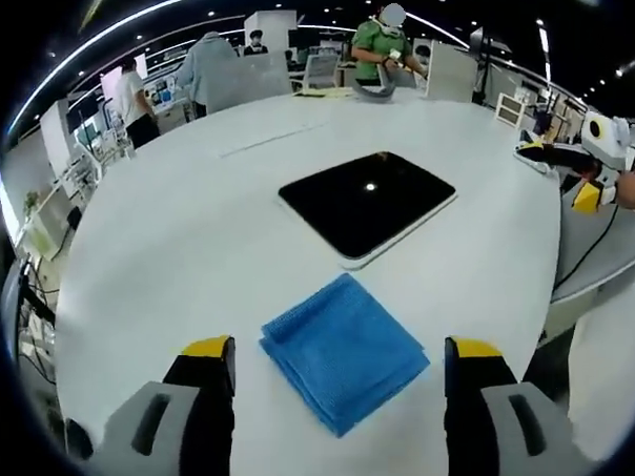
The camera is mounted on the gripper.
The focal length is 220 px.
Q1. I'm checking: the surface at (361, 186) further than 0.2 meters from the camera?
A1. Yes

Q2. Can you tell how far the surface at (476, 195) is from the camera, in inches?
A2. 11.4 inches

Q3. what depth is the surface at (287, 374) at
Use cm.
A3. 14.1 centimeters

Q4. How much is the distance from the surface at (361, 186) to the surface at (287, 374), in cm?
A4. 24.9 centimeters

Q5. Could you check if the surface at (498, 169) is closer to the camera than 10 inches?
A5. No

